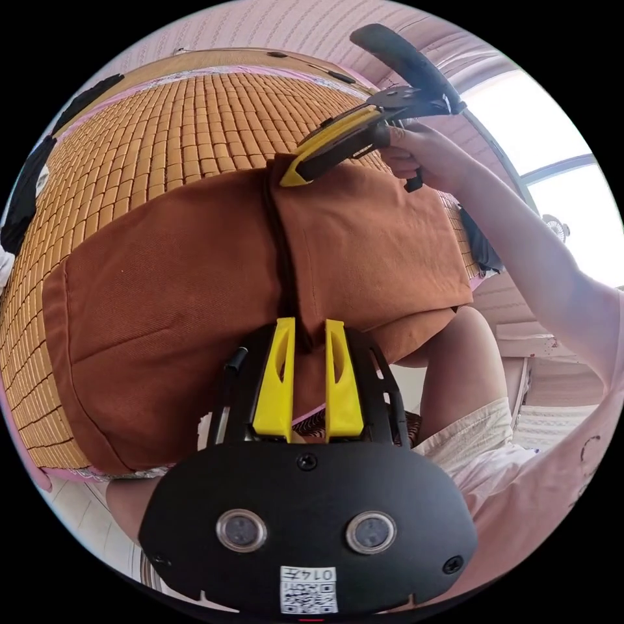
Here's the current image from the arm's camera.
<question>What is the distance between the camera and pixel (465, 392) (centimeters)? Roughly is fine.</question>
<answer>Around 27 centimeters.</answer>
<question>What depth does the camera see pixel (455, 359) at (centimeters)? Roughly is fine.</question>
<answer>32 centimeters or so.</answer>
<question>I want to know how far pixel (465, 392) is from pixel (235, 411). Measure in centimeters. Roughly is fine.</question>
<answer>I get 41 centimeters.</answer>
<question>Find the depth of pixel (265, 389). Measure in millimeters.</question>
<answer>Depth: 75 millimeters.</answer>
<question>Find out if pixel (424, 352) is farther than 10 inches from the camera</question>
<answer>yes</answer>
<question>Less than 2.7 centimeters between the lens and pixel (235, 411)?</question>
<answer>no</answer>
